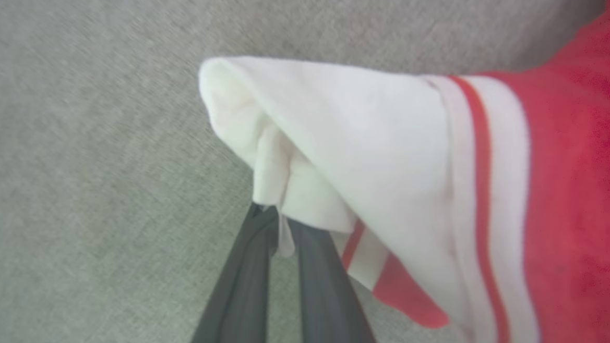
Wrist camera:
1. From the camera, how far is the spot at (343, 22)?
0.101 m
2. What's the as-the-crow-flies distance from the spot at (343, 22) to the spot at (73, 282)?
0.176 m
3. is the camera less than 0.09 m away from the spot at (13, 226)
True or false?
false
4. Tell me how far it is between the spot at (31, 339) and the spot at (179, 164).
0.134 m
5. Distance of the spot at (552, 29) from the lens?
0.099 m
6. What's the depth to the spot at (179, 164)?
0.110 m
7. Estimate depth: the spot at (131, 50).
0.107 m
